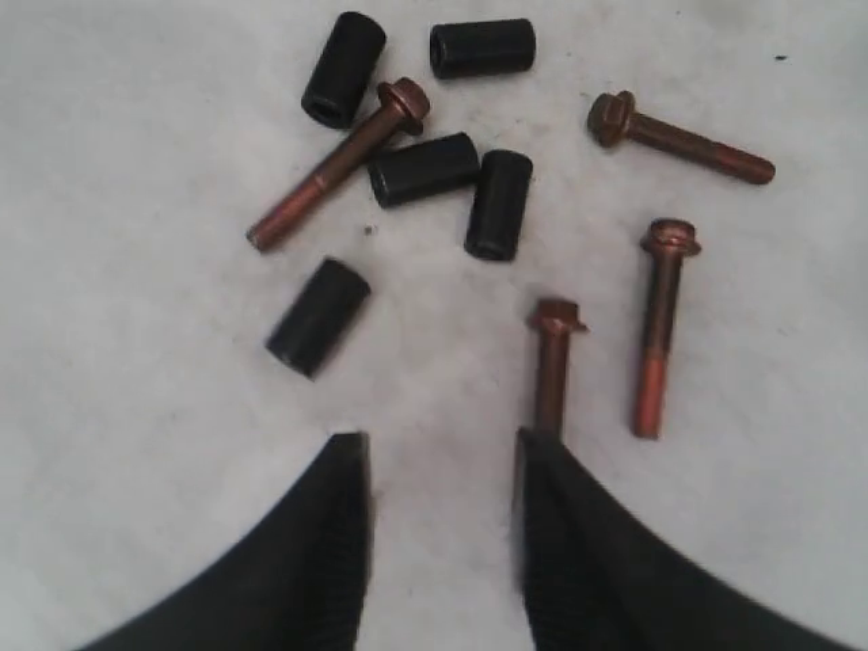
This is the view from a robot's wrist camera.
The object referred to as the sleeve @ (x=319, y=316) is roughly 3.4 cm long.
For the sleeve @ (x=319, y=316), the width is 1.8 cm.
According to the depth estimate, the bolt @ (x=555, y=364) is 21.5 cm from the camera.
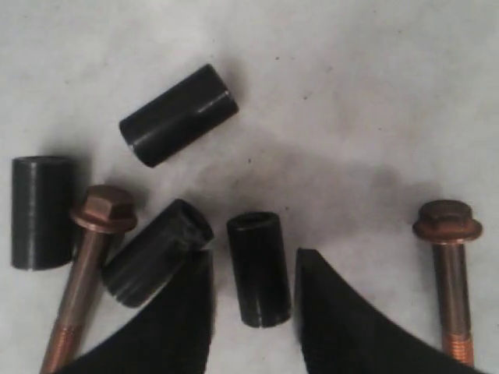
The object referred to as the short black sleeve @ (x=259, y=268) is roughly 3.7 cm long.
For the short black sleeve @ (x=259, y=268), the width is 1.7 cm.
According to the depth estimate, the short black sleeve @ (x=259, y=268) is 12.1 cm from the camera.
